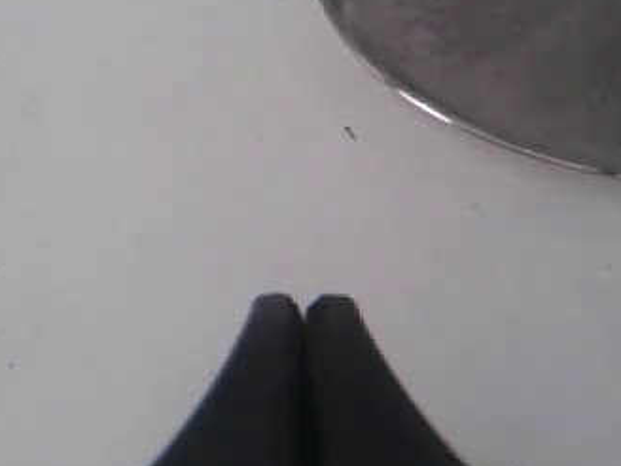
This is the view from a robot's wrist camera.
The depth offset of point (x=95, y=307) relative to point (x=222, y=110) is -5.1 cm.
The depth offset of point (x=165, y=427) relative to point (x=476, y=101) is -7.0 cm.
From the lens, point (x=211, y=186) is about 29.1 cm away.
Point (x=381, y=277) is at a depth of 26.5 cm.
